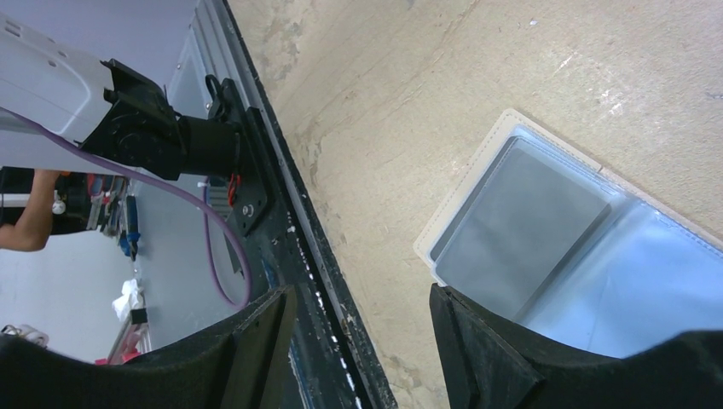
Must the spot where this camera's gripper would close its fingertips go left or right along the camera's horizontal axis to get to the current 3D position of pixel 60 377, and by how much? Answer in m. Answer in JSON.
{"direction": "left", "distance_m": 0.030}

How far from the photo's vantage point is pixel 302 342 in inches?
13.11

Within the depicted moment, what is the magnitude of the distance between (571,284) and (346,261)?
17.1 cm

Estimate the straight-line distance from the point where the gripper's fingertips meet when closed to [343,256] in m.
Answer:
0.16

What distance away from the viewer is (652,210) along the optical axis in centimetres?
15.3

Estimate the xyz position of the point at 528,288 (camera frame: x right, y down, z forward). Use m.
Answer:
(0.082, 0.040, 0.188)

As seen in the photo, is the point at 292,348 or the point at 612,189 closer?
the point at 612,189

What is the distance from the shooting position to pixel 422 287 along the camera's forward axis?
24.3 centimetres

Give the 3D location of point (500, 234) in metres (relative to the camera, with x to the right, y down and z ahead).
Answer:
(0.072, 0.014, 0.202)

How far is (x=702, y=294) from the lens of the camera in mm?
139

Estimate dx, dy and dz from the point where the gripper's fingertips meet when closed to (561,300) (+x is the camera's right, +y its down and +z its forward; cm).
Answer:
(9.4, 1.7, 2.7)

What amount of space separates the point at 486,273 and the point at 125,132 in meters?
0.32

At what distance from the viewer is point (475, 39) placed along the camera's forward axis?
0.721 feet

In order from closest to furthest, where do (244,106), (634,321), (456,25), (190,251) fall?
(634,321) → (456,25) → (244,106) → (190,251)

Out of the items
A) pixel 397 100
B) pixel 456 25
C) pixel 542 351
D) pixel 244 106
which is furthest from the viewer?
pixel 244 106

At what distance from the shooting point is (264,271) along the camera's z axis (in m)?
0.38

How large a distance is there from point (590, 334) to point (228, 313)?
0.39m

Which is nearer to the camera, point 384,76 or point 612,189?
point 612,189

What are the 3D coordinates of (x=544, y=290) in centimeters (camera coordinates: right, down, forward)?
(8.7, 4.0, 18.1)

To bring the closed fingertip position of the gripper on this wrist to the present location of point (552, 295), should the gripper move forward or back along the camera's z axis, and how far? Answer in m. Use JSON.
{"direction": "forward", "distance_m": 0.030}

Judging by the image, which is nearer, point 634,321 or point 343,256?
point 634,321

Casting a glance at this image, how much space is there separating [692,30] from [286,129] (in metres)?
0.31

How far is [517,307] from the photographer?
0.628 ft

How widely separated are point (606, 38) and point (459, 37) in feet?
0.28

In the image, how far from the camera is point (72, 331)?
224.0 centimetres

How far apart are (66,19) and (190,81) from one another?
0.561 feet

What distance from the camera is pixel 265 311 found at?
0.10m
